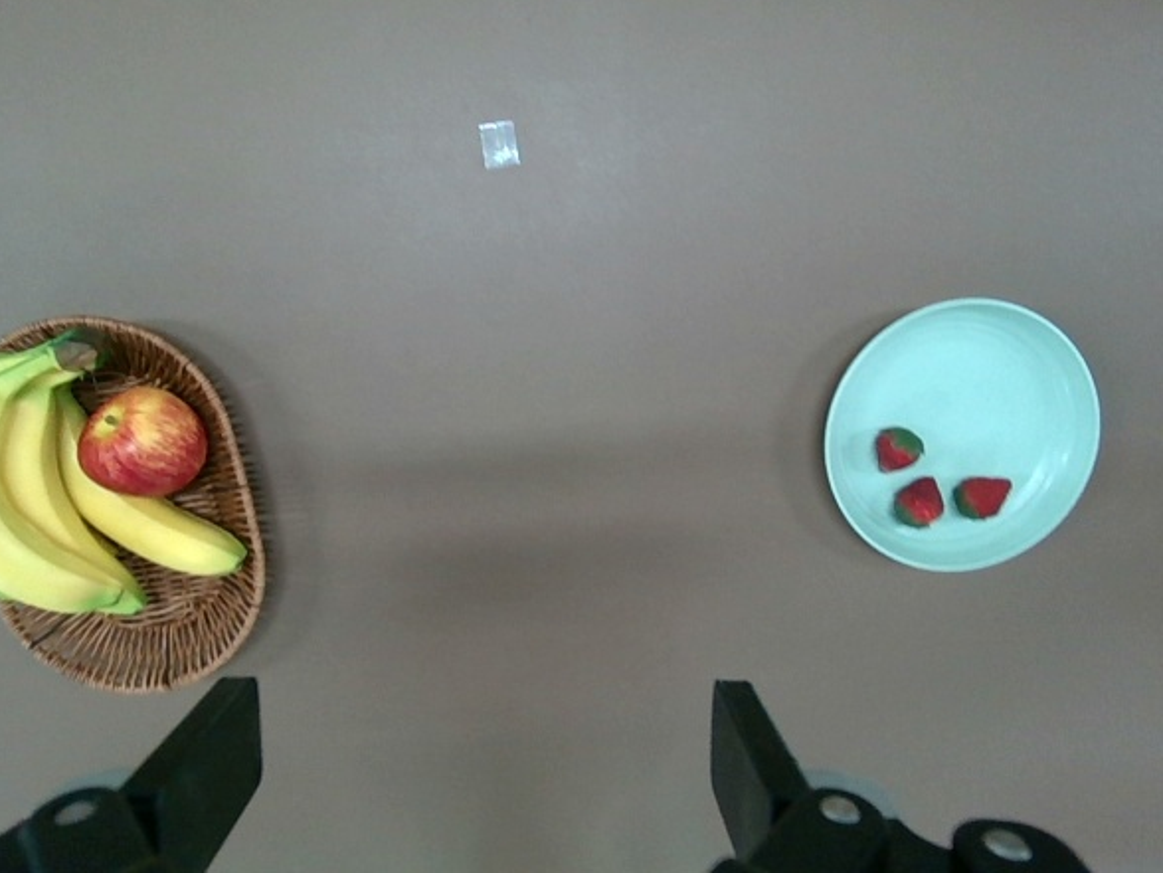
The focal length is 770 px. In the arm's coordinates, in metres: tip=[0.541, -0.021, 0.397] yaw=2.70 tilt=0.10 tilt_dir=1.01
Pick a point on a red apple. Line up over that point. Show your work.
Red apple: pixel (145, 442)
Going straight down, the gripper lands at: (528, 390)
Error right in the picture: about -0.248 m
Error up in the picture: about -0.018 m
Picture right, in the arm's axes = (cos(yaw), sin(yaw)) = (cos(2.70), sin(2.70)) = (-0.904, 0.427)
Picture up, in the arm's axes = (-sin(yaw), cos(yaw)) = (-0.427, -0.904)
Move = error right * picture right + error up * picture up = -0.248 * (-0.904, 0.427) + (-0.018) * (-0.427, -0.904) = (0.232, -0.090) m
Goal = tip + move = (0.541, -0.021) + (0.232, -0.090) = (0.773, -0.111) m
Distance to move = sqrt(0.232^2 + (-0.090)^2) = 0.249 m
Lined up before moving (within 0.02 m)? 0.249 >= 0.02, so no
